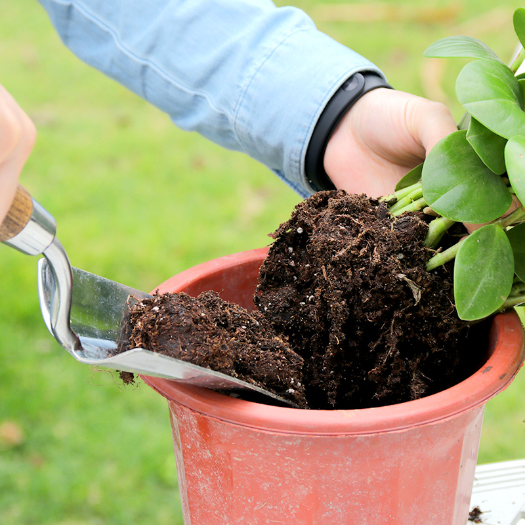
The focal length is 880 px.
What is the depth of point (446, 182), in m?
0.389
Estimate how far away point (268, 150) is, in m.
0.535
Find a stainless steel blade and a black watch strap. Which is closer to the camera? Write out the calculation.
Stainless steel blade: at (107, 329), depth ≈ 39.9 cm
Black watch strap: at (332, 121), depth ≈ 50.6 cm
Depths: 39.9 < 50.6
Closer to the camera: stainless steel blade
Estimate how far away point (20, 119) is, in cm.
33.8
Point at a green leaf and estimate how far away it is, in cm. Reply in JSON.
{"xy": [483, 272], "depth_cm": 38.8}
